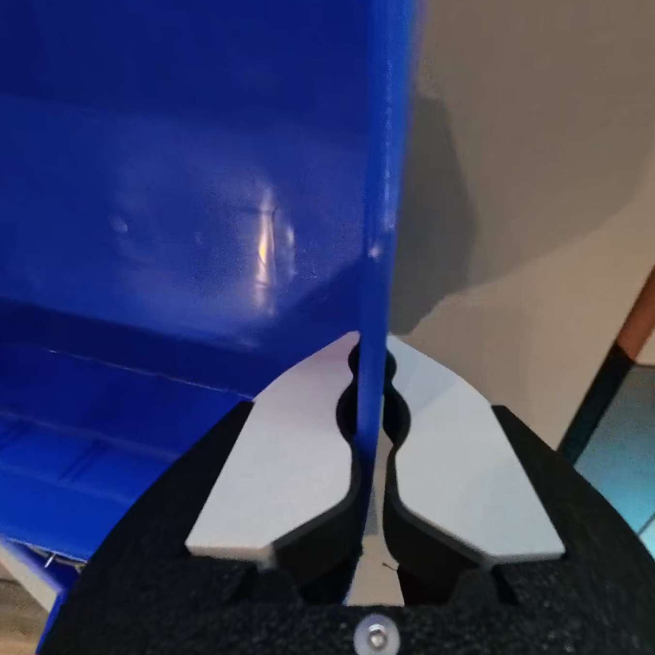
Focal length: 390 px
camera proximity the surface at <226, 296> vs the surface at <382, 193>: the surface at <382, 193>
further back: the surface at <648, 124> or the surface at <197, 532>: the surface at <648, 124>
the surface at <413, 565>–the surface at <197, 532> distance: 4 centimetres
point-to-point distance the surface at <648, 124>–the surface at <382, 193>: 19 centimetres
